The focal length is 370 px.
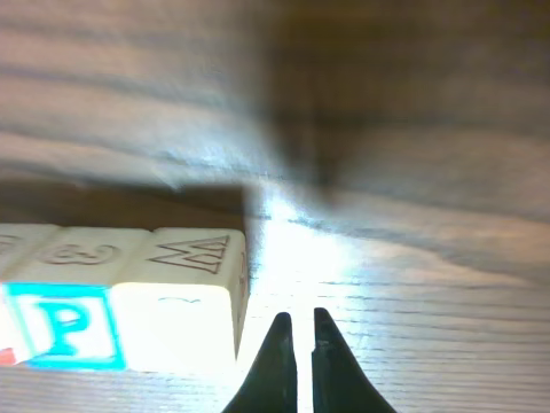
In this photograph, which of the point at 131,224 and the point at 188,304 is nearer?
the point at 188,304

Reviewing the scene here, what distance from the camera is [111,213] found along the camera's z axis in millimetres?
123

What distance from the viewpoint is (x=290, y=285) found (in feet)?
0.424

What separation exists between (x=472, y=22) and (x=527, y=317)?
0.101m

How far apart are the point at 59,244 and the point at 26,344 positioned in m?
0.028

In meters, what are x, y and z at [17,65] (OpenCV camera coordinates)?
(-0.071, -0.039, 0.106)

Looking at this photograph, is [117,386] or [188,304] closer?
[188,304]

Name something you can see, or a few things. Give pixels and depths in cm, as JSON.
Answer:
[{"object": "yellow cube", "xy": [175, 324], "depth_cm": 9.9}]

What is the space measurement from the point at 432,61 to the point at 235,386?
13.7cm

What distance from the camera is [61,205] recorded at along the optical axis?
0.123 metres

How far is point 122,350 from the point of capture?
0.104 meters

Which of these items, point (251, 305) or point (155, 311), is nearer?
point (155, 311)

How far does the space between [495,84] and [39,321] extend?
139mm

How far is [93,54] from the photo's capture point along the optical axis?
103mm

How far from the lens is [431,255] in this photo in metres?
0.120

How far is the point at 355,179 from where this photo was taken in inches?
4.39

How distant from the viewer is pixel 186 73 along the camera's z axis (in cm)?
10.3

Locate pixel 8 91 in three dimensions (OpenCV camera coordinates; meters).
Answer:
(-0.076, -0.033, 0.109)
